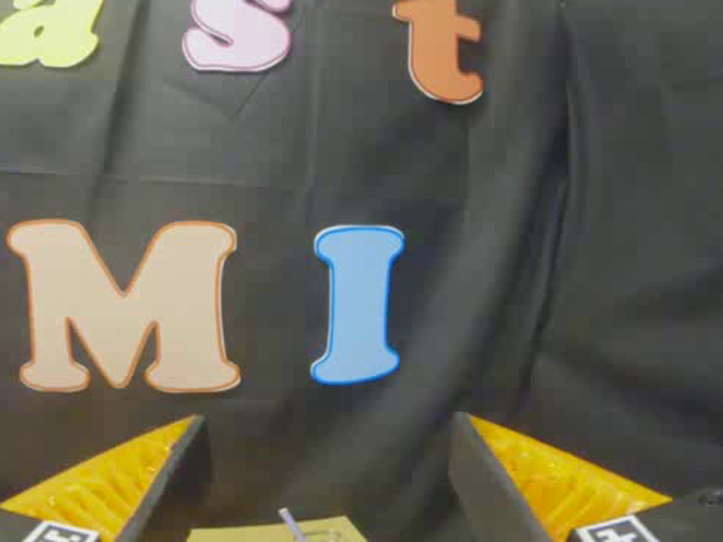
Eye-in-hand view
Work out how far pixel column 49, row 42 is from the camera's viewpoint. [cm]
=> About 69.6 centimetres.
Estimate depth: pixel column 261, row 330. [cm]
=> About 84.6 centimetres from the camera.
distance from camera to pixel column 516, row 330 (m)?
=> 1.041 metres.
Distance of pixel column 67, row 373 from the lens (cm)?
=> The depth is 71.3 centimetres.
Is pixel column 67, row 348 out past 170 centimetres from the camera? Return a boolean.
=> False
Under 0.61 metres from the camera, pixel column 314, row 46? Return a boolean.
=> False
